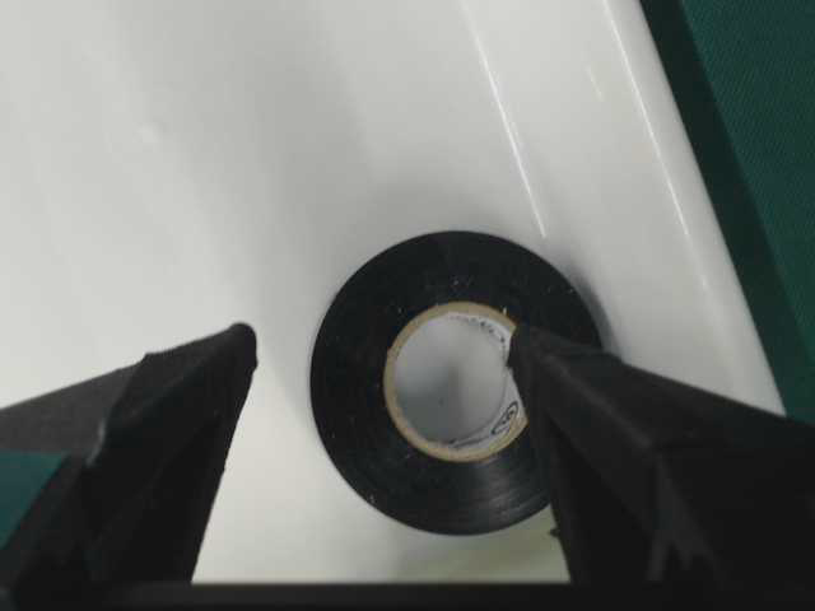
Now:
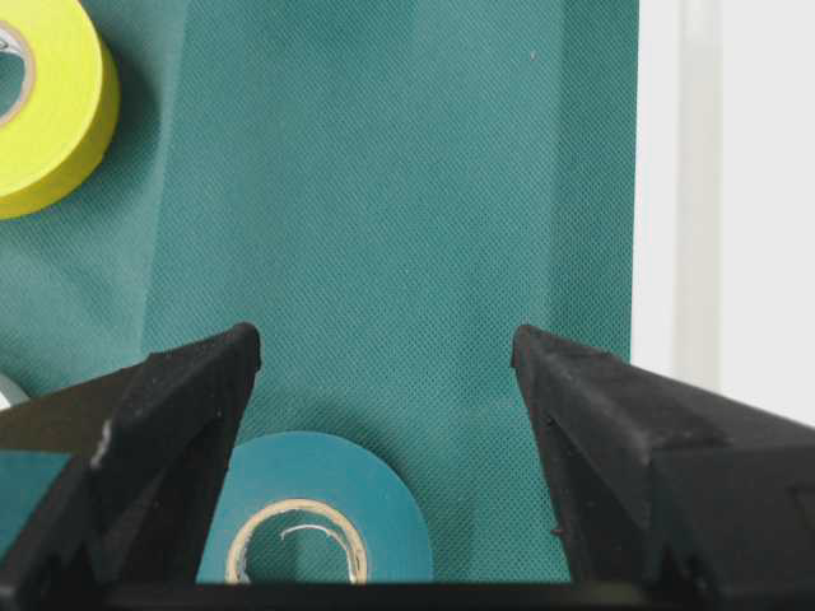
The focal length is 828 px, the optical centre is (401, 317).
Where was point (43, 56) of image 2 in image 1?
out of view
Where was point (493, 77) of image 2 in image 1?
out of view
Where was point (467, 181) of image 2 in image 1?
out of view
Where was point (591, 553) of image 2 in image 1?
on the gripper
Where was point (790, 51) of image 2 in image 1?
out of view
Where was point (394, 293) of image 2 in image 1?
out of view
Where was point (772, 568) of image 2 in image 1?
on the gripper
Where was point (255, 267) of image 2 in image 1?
out of view
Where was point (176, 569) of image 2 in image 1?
on the gripper
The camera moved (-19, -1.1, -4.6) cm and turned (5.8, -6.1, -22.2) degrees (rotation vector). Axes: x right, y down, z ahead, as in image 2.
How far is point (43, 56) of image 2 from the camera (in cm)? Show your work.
Match in image 1: out of view, so can't triangulate
Depth by eye ≈ 23.1 cm
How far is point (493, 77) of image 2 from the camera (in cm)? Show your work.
Match in image 1: out of view, so can't triangulate
Depth by eye ≈ 25.9 cm
